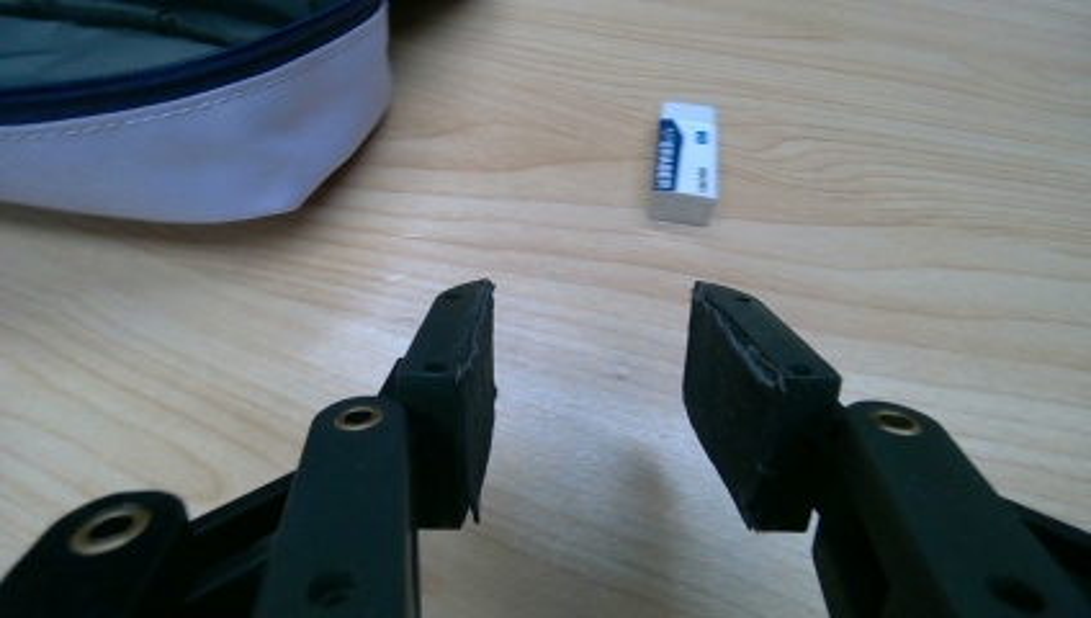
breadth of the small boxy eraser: 17 mm.
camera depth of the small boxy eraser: 156 mm.
